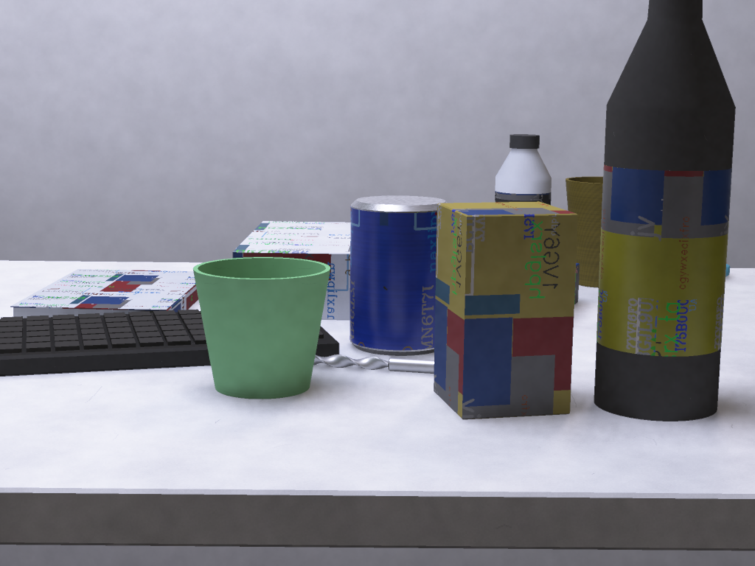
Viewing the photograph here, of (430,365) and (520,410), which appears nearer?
(520,410)

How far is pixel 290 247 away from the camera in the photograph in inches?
41.17

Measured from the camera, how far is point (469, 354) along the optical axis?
0.740m

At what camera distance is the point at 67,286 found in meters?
1.086

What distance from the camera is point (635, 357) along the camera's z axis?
29.43 inches

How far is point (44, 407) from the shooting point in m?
0.762

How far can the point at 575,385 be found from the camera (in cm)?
83.1

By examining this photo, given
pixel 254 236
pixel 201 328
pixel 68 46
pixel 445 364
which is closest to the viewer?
pixel 445 364

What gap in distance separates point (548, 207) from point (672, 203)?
3.11 inches

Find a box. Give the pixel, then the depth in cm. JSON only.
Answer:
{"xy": [504, 308], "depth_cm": 74.0}

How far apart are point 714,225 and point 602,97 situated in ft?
3.005

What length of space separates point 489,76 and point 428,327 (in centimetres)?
77.8

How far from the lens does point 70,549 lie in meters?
1.725

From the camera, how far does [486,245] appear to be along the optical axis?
2.396ft

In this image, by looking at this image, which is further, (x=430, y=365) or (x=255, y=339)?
(x=430, y=365)

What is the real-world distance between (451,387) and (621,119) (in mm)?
191

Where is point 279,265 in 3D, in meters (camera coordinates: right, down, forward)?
(-0.066, -0.012, 0.843)

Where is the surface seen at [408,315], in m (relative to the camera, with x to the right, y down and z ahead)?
(0.022, 0.024, 0.900)
